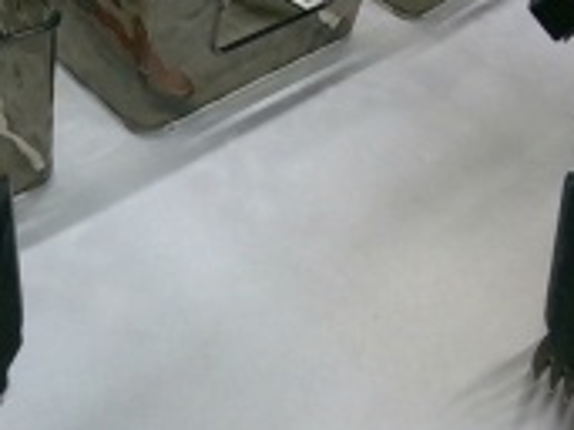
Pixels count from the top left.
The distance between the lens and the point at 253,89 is 0.344 m.
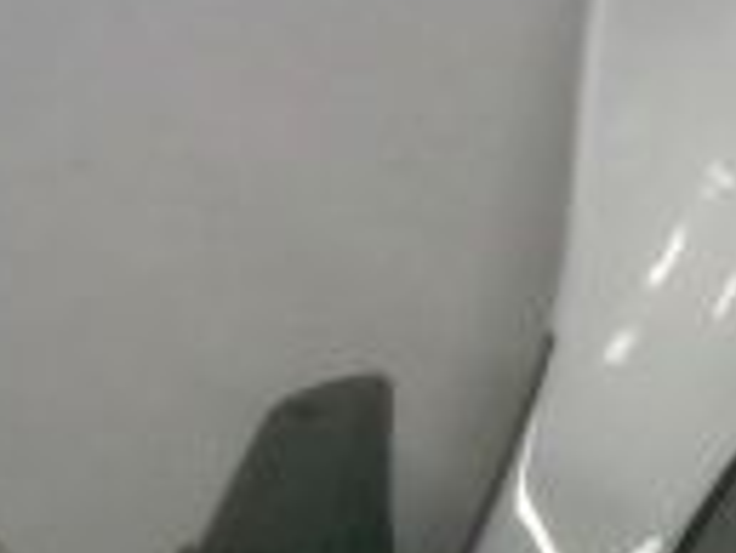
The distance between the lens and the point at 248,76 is 0.126 m.
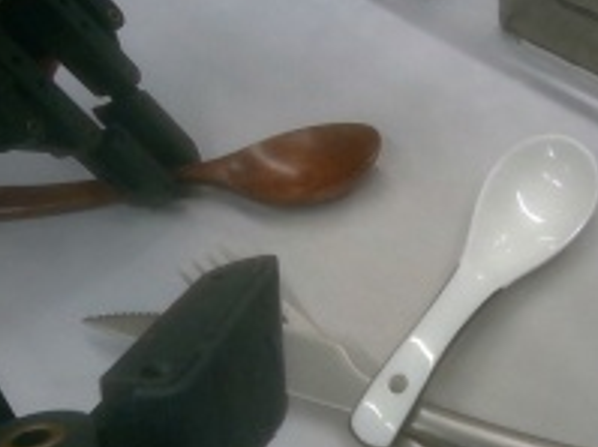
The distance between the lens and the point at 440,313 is 0.209 m.
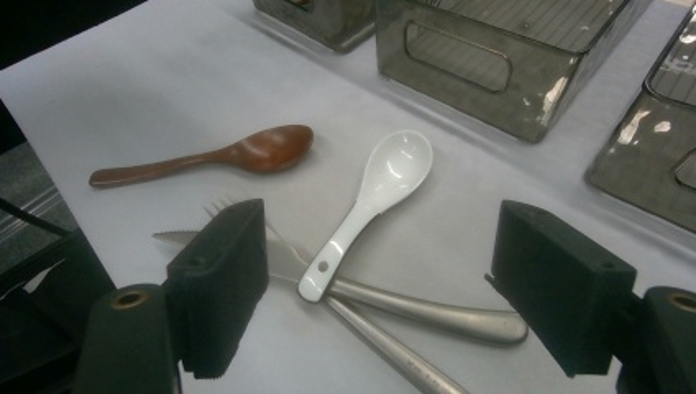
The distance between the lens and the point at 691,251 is 0.204 m.
